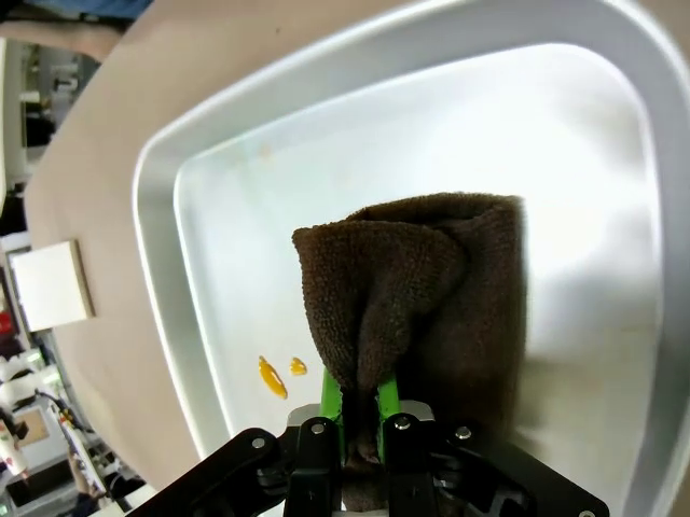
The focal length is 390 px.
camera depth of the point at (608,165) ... 10.4 cm
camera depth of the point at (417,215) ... 13.6 cm
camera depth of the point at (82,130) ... 35.9 cm
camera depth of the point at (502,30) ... 10.6 cm
